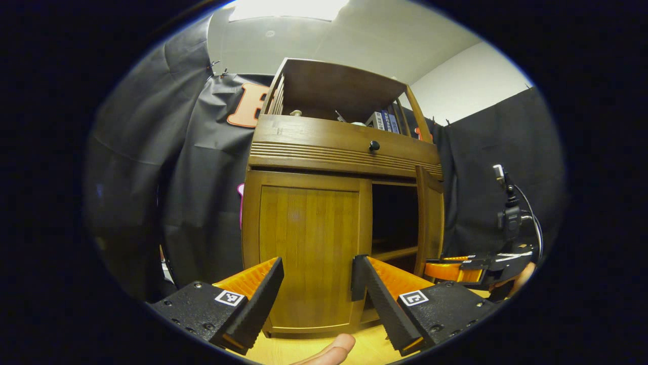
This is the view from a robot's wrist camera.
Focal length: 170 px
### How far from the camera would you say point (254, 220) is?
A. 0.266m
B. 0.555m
A

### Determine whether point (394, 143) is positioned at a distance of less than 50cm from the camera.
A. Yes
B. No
A

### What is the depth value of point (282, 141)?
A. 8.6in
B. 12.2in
B

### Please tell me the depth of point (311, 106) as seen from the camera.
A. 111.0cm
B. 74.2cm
B

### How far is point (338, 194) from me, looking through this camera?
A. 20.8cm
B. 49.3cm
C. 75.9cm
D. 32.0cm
D

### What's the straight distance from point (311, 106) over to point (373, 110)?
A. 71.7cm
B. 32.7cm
B

